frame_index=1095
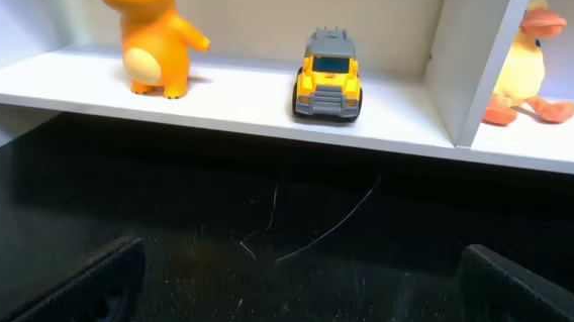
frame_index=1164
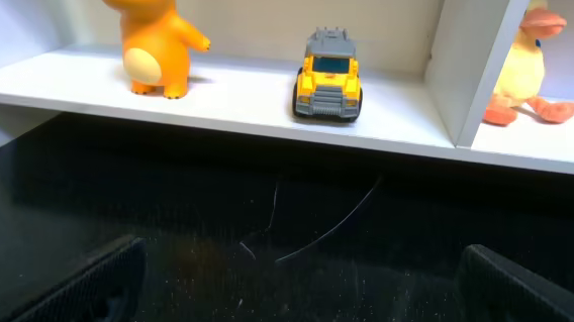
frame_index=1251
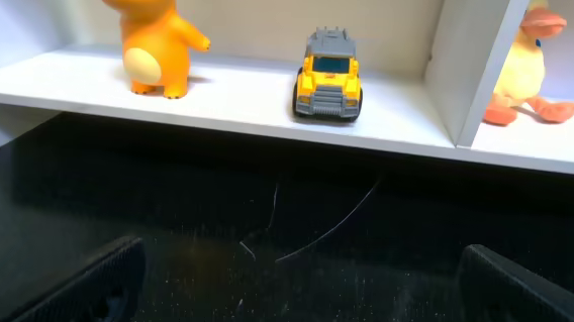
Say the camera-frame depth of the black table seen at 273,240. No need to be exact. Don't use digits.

thirty-one centimetres

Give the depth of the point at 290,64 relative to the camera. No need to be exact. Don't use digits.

forty-five centimetres

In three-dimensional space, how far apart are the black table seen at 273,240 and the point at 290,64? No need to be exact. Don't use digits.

twenty-six centimetres

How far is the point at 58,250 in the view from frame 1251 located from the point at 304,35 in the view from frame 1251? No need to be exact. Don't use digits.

thirty-seven centimetres

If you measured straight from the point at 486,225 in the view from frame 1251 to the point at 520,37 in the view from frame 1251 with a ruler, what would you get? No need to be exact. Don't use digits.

nineteen centimetres

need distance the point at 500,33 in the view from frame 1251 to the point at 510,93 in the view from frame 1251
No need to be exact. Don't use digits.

eleven centimetres

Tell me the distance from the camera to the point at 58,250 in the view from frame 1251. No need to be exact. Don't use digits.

twenty-nine centimetres

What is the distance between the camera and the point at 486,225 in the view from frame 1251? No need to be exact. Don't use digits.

thirty-three centimetres

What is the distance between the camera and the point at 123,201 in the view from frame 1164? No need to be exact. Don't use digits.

thirty-four centimetres

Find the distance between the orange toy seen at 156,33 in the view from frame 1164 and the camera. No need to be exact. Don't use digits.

thirty-one centimetres

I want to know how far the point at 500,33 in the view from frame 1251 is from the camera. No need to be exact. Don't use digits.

twenty-three centimetres

